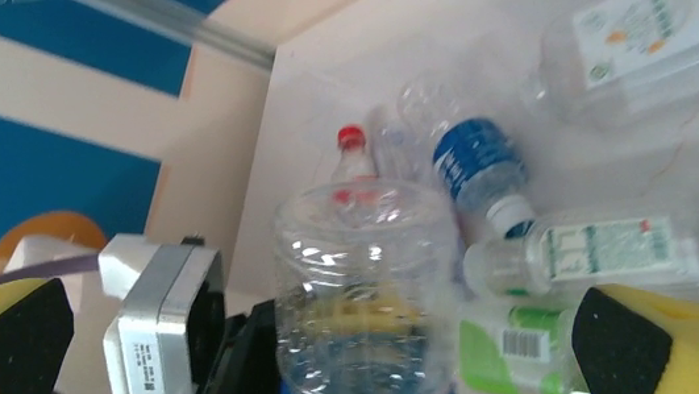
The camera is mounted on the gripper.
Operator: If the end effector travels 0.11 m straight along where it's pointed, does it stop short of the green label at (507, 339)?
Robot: Yes
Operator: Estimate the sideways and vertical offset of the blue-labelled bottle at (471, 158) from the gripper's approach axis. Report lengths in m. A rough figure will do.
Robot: Move 0.11 m right and 0.13 m down.
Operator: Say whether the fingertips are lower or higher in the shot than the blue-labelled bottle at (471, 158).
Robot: In the shot, the fingertips appear lower than the blue-labelled bottle at (471, 158).
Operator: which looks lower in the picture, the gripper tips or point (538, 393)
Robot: Point (538, 393) is lower in the picture.
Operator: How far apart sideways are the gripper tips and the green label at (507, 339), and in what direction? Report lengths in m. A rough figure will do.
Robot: From here, 0.12 m right.
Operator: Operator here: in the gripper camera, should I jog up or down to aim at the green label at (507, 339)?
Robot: Nudge it down.
